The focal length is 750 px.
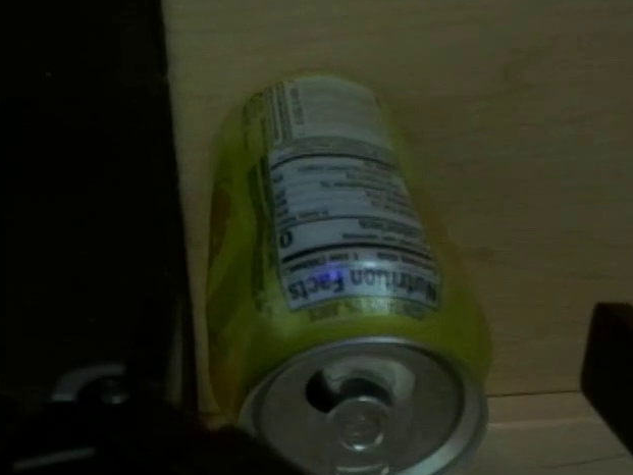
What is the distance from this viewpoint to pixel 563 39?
0.801ft

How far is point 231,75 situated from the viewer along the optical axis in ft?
0.801

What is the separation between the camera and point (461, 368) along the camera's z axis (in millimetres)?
164

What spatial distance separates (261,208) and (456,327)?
57mm

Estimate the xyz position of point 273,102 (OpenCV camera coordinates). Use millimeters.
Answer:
(-13, -41, 226)

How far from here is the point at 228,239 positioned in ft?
0.630

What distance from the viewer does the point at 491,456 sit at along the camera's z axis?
34.2 centimetres

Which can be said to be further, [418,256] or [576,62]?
[576,62]

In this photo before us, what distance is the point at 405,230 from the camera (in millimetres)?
177

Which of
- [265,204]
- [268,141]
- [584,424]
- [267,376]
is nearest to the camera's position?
[267,376]

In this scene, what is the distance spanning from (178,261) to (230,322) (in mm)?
122

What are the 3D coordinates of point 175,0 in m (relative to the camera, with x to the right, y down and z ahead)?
(-0.043, -0.073, 0.227)

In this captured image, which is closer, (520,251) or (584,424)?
(520,251)

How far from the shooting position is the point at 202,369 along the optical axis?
320 mm

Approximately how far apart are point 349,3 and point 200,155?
7.3 cm

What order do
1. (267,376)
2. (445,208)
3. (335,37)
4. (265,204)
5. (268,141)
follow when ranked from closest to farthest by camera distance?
(267,376)
(265,204)
(268,141)
(335,37)
(445,208)

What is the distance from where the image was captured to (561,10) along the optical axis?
238mm

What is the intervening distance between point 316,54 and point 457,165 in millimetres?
67

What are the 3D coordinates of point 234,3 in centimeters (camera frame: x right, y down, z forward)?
(-2.5, -7.2, 23.0)

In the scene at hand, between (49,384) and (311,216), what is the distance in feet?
0.628

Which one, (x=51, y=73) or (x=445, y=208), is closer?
(x=51, y=73)

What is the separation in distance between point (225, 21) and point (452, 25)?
0.232 ft

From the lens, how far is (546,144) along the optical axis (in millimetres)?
268
